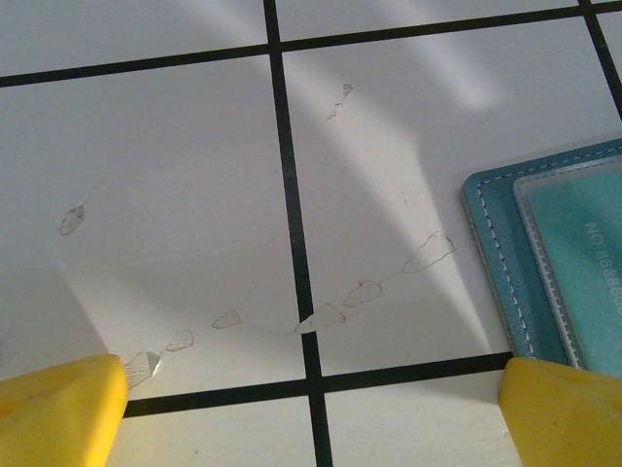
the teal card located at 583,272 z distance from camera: 9.7 centimeters
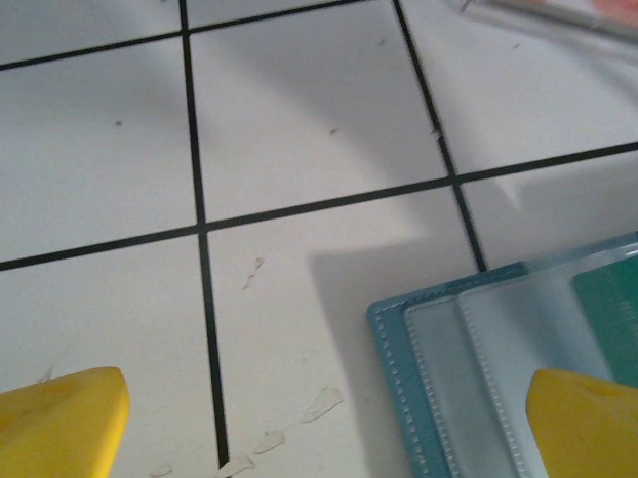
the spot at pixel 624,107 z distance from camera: 16.3 centimeters
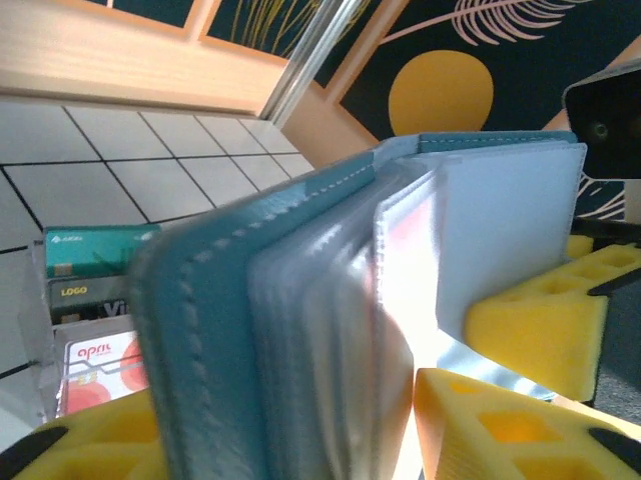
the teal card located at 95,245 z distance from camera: 29.1 centimeters
